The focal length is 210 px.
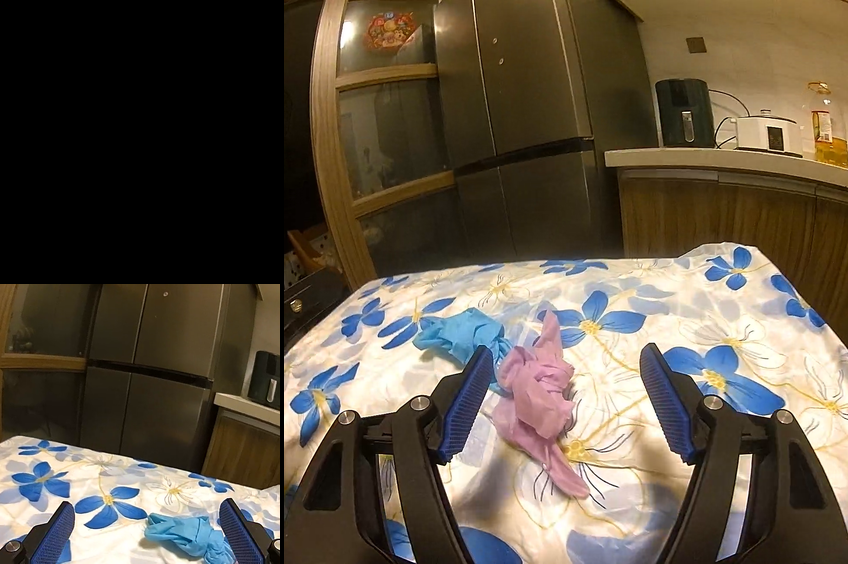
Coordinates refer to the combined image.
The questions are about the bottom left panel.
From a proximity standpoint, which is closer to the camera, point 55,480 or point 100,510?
point 100,510

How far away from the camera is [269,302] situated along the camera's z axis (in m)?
1.06

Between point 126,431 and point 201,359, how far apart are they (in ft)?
1.57

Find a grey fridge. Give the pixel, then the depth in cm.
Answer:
(157, 343), 85.2 cm

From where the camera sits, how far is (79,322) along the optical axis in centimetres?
113.5

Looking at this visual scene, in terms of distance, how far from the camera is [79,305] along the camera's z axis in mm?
1085

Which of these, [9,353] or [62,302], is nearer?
[9,353]

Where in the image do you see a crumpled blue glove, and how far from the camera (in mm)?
(184,536), 195 mm

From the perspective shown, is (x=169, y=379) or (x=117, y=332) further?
(x=117, y=332)

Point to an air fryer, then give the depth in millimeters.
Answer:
(268, 380), 936 millimeters

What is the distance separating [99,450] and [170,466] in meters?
0.44

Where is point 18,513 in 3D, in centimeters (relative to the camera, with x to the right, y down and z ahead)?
(-14.7, 10.2, 20.4)

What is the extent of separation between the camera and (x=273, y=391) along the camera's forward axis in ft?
3.00

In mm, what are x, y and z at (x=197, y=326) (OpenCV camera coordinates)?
(217, -383, 734)

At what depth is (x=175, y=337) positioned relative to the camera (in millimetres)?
797

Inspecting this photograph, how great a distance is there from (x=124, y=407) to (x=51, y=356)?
1.594 ft

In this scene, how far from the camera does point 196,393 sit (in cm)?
77.7

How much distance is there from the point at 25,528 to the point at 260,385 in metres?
1.14

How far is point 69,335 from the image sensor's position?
3.648 ft

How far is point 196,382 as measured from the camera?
0.78 metres
